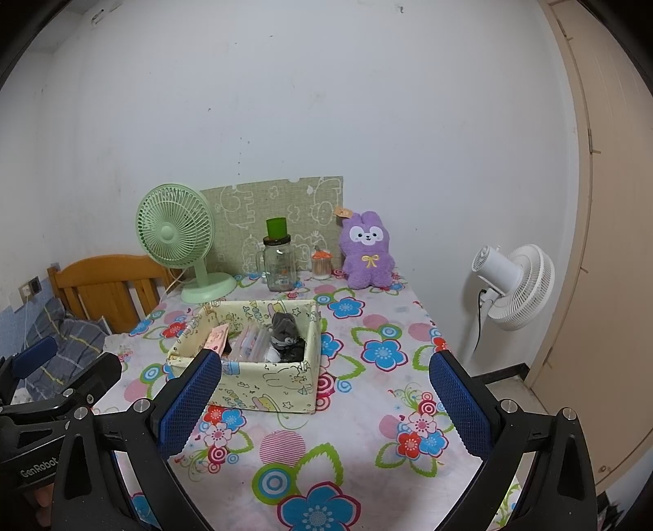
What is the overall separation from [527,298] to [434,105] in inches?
24.81

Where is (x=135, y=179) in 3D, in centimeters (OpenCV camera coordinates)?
(-65.3, -34.9, 63.6)

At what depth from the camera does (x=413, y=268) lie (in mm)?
793

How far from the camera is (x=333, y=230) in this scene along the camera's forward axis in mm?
743

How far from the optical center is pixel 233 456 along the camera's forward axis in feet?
0.80

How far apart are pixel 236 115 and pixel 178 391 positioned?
0.76m

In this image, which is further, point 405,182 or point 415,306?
point 405,182

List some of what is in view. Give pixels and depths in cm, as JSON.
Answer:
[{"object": "plush", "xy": [367, 253], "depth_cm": 63.7}, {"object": "box", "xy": [265, 392], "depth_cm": 29.0}]

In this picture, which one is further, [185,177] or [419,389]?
[185,177]

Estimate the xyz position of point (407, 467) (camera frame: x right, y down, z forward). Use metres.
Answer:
(0.097, 0.217, 0.221)

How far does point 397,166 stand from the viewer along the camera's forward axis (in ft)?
2.18

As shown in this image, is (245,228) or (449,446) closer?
(449,446)

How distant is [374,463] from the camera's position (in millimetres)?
232

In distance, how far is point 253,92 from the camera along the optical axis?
0.56 metres

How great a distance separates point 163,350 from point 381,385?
1.419 feet

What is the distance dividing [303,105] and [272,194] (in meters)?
0.28

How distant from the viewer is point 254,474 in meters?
0.22

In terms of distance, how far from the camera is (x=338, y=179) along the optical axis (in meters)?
0.68
